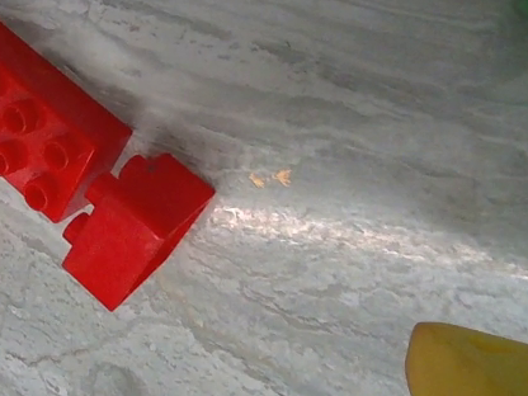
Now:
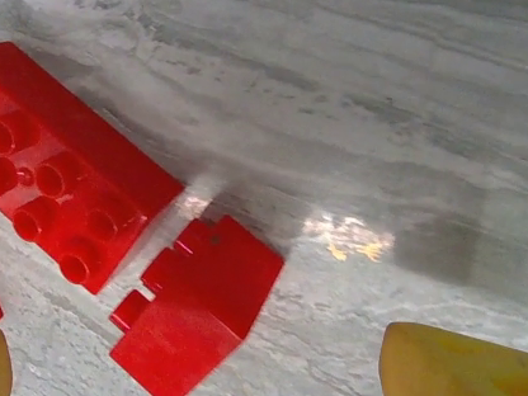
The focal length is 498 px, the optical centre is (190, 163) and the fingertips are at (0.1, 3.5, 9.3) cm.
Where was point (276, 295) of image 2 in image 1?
[210, 223]
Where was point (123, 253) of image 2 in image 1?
[76, 182]
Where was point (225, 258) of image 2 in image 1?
[157, 182]
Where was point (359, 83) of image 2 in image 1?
[263, 30]
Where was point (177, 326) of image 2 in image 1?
[112, 234]
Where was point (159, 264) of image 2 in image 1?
[98, 184]
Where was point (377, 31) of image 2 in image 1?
out of view
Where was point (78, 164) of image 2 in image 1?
[38, 107]
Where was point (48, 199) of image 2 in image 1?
[15, 139]
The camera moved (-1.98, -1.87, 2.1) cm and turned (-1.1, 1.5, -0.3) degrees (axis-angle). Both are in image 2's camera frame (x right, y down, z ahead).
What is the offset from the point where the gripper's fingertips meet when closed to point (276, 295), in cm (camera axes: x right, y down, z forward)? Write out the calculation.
Same point in image 1: (210, 223)
Lens distortion: small
Corrected for the turn = (210, 223) rotated by (1.1, -1.5, 0.3) degrees = (197, 213)
Shift in y = 213 - 295 = -82 px
Pixels from centre = 213 - 163 = 50 px
Depth = (focal length · move down - pixels from centre · move ahead) / shift = (498 · (-1.87) - 50 · 2.1) / (-82) = (-931.26 - 105) / (-82) = -1036.26 / (-82) = 12.6 cm
Right of the camera = (x - centre x) · depth / focal length = (276 - 190) · 12.6 / 498 = 2.2 cm
Down from the camera = (y - centre y) · depth / focal length = (295 - 163) · 12.6 / 498 = 3.3 cm
From the fingertips = (right, down, depth) - fingertips = (2.2, 3.3, 12.6) - (0.1, 3.5, 9.3) = (2.1, -0.2, 3.3) cm
Between the fingers? no
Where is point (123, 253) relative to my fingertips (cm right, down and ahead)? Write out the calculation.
Same point in image 1: (76, 182)
Lens distortion: small
Corrected for the turn = (76, 182) rotated by (1.1, -1.5, 0.3) degrees = (62, 172)
Shift in y = 172 - 253 = -81 px
Pixels from centre = 172 - 163 = 9 px
Depth = (focal length · move down - pixels from centre · move ahead) / shift = (498 · (-1.87) - 9 · 2.1) / (-81) = (-931.26 - 18.9) / (-81) = -950.16 / (-81) = 11.7 cm
Right of the camera = (x - centre x) · depth / focal length = (123 - 190) · 11.7 / 498 = -1.6 cm
Down from the camera = (y - centre y) · depth / focal length = (253 - 163) · 11.7 / 498 = 2.1 cm
From the fingertips = (right, down, depth) - fingertips = (-1.6, 2.1, 11.7) - (0.1, 3.5, 9.3) = (-1.7, -1.4, 2.4) cm
Between the fingers? no
